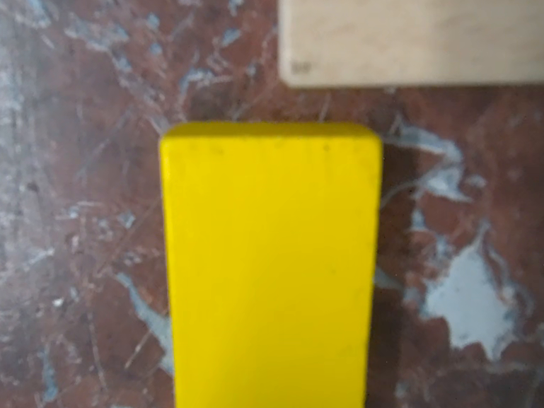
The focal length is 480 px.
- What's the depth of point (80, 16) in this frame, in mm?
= 72
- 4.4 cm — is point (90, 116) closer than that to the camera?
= no
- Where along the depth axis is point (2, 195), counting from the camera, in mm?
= 79
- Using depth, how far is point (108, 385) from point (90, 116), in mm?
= 47
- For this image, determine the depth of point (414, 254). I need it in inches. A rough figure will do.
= 3
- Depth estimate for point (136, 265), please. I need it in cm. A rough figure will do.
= 8
